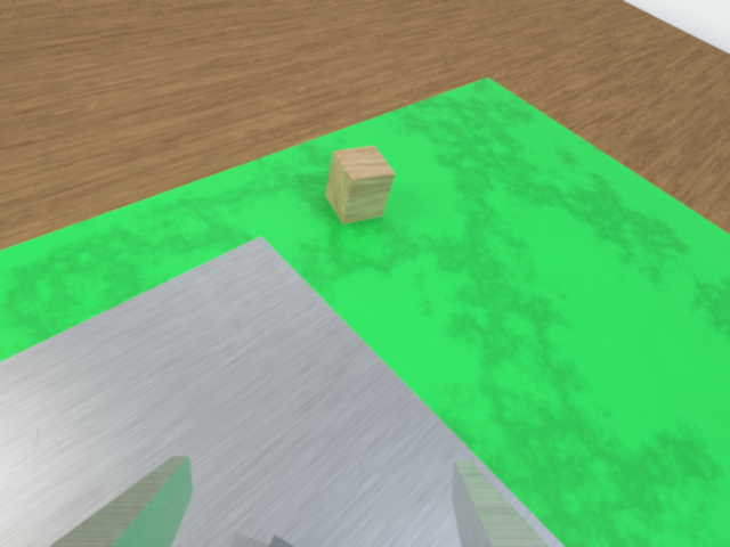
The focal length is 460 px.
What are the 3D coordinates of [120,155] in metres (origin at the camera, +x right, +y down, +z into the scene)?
(-0.787, -0.380, 1.478)

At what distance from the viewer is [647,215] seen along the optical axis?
2.065 feet

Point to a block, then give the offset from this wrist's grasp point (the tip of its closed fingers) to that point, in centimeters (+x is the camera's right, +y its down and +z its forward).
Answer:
[358,184], offset (0.5, -14.2, 34.2)

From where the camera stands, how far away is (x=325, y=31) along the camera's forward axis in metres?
2.326

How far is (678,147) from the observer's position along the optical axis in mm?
2296

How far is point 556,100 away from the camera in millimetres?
2352

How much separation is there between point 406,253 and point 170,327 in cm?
24.4

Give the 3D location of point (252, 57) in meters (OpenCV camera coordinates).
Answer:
(-0.495, -0.952, 2.023)

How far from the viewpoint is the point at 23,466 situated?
301 millimetres

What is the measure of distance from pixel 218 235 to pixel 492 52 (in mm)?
2575

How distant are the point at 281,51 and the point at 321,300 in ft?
6.565

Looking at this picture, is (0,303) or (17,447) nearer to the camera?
(17,447)

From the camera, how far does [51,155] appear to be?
1418 mm

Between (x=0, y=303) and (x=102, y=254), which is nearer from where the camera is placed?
(x=0, y=303)

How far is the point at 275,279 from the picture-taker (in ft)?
1.430

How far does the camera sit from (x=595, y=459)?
386 millimetres

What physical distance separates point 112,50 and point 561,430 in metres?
2.130
